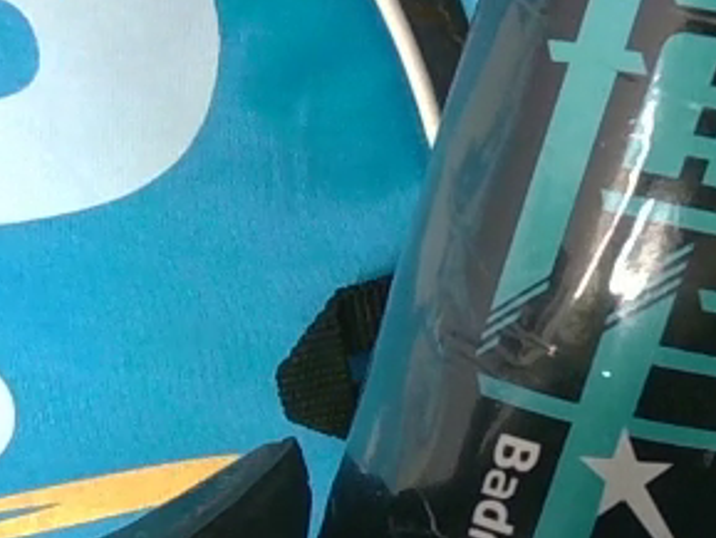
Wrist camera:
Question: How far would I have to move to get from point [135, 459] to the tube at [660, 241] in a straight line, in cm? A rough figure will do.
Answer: Close to 10 centimeters.

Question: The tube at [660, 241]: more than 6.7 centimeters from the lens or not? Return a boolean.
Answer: true

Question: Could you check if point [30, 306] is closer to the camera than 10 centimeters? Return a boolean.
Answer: false

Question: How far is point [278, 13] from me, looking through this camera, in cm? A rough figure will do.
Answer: Roughly 15 centimeters.

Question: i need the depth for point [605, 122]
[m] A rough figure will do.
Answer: Depth: 0.11 meters.

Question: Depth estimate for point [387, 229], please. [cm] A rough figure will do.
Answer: Estimated at 16 centimeters.

